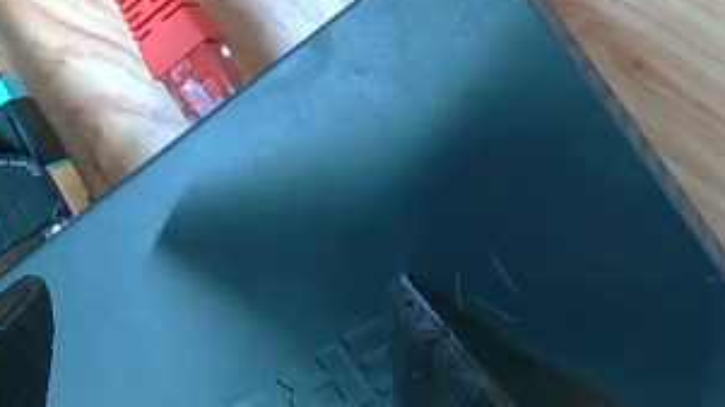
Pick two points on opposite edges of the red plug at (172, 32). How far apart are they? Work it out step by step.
Real size ≈ 1.4 cm
Opposite edges: (142, 56), (201, 10)
Size in the image = √((201 - 142)² + (56 - 10)²) = 75 px
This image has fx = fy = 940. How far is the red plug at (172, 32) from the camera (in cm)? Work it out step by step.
Distance = focal length × real size / size in the image = 940 × 1.4 / 75 = 17.5 cm
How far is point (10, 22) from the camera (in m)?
0.201
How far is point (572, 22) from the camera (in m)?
0.155
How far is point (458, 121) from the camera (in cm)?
14.0
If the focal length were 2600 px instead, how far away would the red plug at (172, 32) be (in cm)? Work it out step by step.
Distance = focal length × real size / size in the image = 2600 × 1.4 / 75 = 48.5 cm
